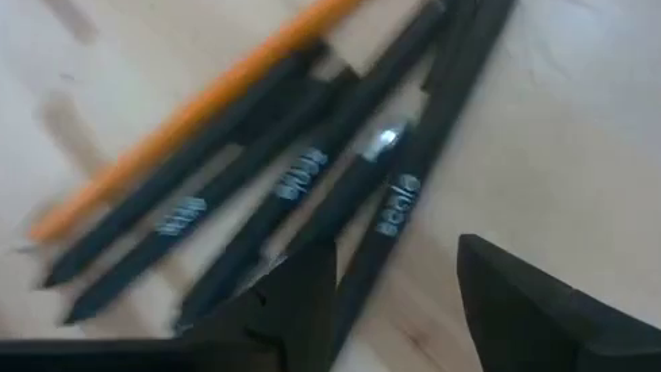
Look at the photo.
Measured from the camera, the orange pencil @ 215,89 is 14.8 cm away.
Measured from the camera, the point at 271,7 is 14.3 cm away.
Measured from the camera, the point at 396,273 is 13.2 cm away.
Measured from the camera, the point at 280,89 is 13.9 cm away.
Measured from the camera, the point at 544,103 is 11.5 cm away.
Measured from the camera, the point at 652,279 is 10.7 cm away.
